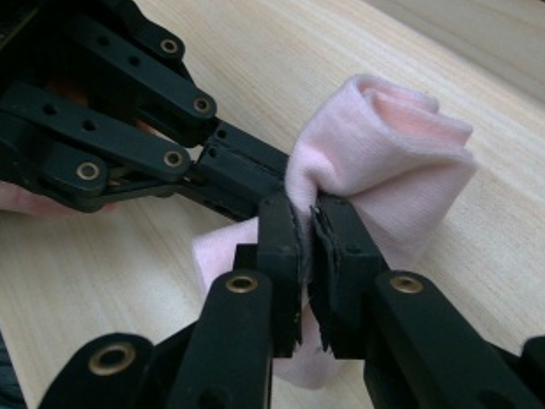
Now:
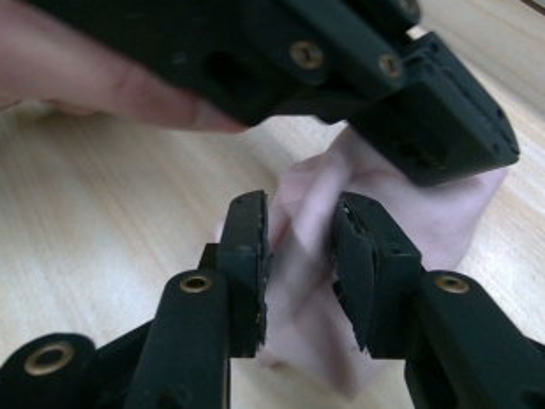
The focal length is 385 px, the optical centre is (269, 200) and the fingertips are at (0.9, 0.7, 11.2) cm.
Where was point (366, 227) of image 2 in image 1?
[332, 227]
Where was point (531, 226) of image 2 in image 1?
[528, 215]
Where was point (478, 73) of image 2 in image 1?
[474, 68]
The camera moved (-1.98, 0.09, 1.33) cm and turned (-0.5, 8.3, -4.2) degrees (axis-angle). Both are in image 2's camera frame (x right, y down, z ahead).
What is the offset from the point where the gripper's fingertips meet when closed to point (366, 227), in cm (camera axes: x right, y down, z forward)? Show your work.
In image 1: (332, 227)
Lens distortion: small
Corrected for the turn = (332, 227) rotated by (0.5, -8.3, 4.2) degrees = (274, 226)
Shift in x = 274 - 366 = -92 px
Pixels from centre = 274 - 269 = 5 px
Depth = (focal length · move right - pixels from centre · move ahead) / shift = (385 · (-1.98) - 5 · 1.33) / (-92) = (-762.3 - 6.65) / (-92) = -768.95 / (-92) = 8.4 cm
Right of the camera = (x - centre x) · depth / focal length = (366 - 269) · 8.4 / 385 = 2.1 cm
Down from the camera = (y - centre y) · depth / focal length = (227 - 200) · 8.4 / 385 = 0.6 cm
From the fingertips = (right, down, depth) - fingertips = (2.1, 0.6, 8.4) - (0.9, 0.7, 11.2) = (1.2, -0.1, -2.8) cm
Is that point where the fingertips would close? maybe
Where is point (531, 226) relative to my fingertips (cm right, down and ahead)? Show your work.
In image 1: (528, 215)
Lens distortion: small
Corrected for the turn = (528, 215) rotated by (0.5, -8.3, 4.2) degrees = (452, 226)
Shift in x = 452 - 531 = -79 px
Pixels from centre = 452 - 269 = 183 px
Depth = (focal length · move right - pixels from centre · move ahead) / shift = (385 · (-1.98) - 183 · 1.33) / (-79) = (-762.3 - 243.39) / (-79) = -1005.69 / (-79) = 12.7 cm
Right of the camera ≈ 8.8 cm
Down from the camera ≈ 0.9 cm
From the fingertips = (right, down, depth) - fingertips = (8.8, 0.9, 12.7) - (0.9, 0.7, 11.2) = (7.9, 0.2, 1.5) cm
Is that point where the fingertips would close? no
